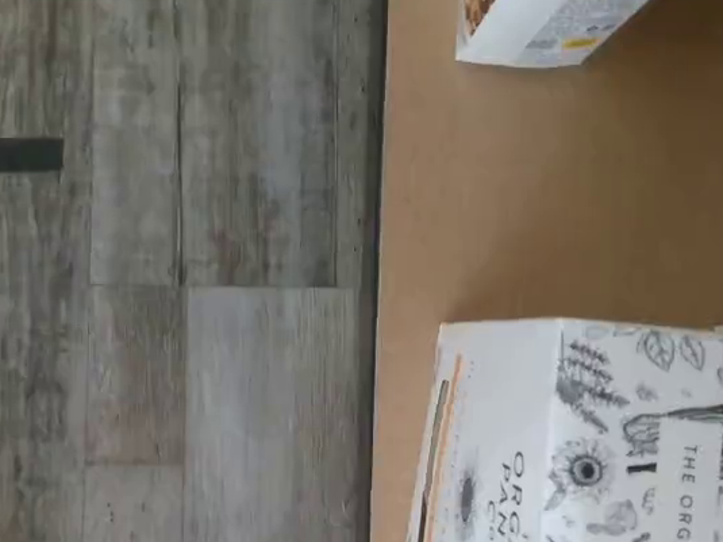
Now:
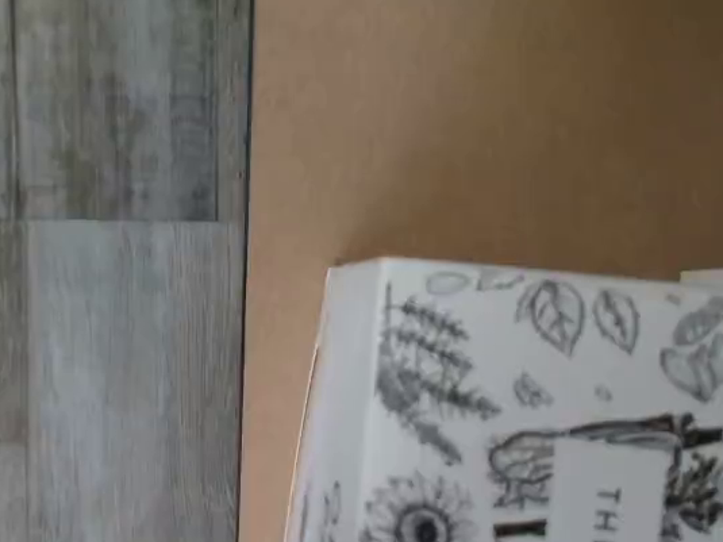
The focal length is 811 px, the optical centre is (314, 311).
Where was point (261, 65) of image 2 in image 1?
[389, 173]
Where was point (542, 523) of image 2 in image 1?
[654, 465]
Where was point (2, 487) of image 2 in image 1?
[162, 501]
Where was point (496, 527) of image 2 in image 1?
[628, 467]
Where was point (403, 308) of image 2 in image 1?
[571, 346]
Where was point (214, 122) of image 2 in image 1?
[333, 209]
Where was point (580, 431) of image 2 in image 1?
[674, 414]
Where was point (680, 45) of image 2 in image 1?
[707, 155]
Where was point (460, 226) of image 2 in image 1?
[541, 292]
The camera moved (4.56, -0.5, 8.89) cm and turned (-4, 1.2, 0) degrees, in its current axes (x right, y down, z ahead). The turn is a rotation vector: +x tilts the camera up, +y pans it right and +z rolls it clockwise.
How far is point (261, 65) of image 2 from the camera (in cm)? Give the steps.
Same point in image 1: (389, 173)
Lens distortion: small
Corrected for the turn = (389, 173) rotated by (4, -1.2, 0) degrees = (373, 114)
Disparity in x = 373 - 261 = 112 px
Pixels from centre = 373 - 314 = 59 px
Depth = (focal length × move right - pixels from centre × move ahead) / disparity = (811 × 4.56 - 59 × 8.89) / 112 = (3698.16 - 524.51) / 112 = 3173.65 / 112 = 28.3 cm
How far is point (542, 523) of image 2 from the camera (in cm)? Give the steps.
Same point in image 1: (654, 465)
Lens distortion: small
Corrected for the turn = (654, 465) rotated by (4, -1.2, 0) degrees = (631, 406)
Disparity in y = 406 - 523 = -117 px
Pixels from centre = 406 - 311 = 95 px
Depth = (focal length × move down - pixels from centre × move ahead) / disparity = (811 × (-0.5) - 95 × 8.89) / (-117) = (-405.5 - 844.55) / (-117) = -1250.05 / (-117) = 10.7 cm
